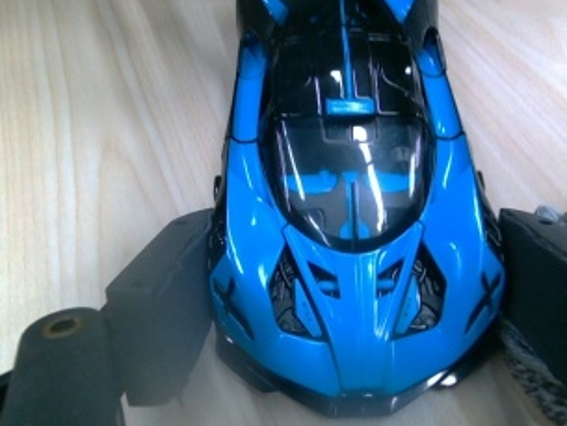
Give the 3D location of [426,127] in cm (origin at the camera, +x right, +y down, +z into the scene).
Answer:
(3.1, -1.9, 8.6)

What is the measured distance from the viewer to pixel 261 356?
7.5 centimetres

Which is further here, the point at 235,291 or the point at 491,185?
the point at 491,185

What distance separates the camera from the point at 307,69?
0.287 feet

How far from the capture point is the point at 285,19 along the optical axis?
94 mm

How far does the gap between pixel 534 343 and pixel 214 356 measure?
7.0 cm

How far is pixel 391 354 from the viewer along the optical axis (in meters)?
0.07

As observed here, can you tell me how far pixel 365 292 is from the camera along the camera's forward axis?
0.07 metres

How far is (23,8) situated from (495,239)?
0.20 meters

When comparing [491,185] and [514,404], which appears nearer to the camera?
[514,404]

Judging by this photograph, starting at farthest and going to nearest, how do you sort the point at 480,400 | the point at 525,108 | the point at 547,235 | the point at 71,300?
the point at 525,108
the point at 71,300
the point at 480,400
the point at 547,235

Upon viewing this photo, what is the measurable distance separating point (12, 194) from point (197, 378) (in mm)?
84

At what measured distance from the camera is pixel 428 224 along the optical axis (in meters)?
0.08

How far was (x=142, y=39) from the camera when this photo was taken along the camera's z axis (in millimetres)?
164

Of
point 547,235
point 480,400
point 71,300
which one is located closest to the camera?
point 547,235

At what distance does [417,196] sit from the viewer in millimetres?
80

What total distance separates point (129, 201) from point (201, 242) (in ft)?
0.18

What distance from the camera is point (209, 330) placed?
8.6 cm

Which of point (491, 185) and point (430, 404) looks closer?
point (430, 404)

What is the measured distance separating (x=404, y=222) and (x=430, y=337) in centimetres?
2.2

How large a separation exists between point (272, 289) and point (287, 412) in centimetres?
3.8

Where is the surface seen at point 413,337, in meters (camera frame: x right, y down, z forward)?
(0.024, 0.022, 0.071)

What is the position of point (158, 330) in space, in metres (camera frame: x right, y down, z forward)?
(-0.019, 0.018, 0.066)
